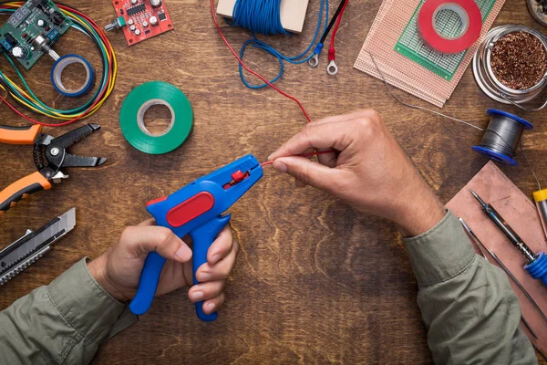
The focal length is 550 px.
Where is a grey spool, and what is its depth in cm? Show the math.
Location: (502, 136)
Endpoints: (492, 159), (512, 114)
Size in pixels = sqrt((512 - 492)**2 + (159 - 114)**2) = 49 px
Physical size ~ 4.6 cm
Depth = focal length * physical size / size in pixels = 550 * 4.6 / 49 = 51.6 cm
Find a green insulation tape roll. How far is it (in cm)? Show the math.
Location: (143, 105)
Endpoints: (120, 126), (190, 109)
Size in pixels = sqrt((190 - 120)**2 + (126 - 109)**2) = 72 px
Physical size ~ 7.0 cm
Depth = focal length * physical size / size in pixels = 550 * 7.0 / 72 = 53.5 cm
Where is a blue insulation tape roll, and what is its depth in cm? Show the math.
Location: (61, 68)
Endpoints: (51, 67), (92, 84)
Size in pixels = sqrt((92 - 51)**2 + (84 - 67)**2) = 44 px
Physical size ~ 4.4 cm
Depth = focal length * physical size / size in pixels = 550 * 4.4 / 44 = 55.0 cm
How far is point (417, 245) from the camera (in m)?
0.487
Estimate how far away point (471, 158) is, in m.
0.542
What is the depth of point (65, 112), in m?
0.546
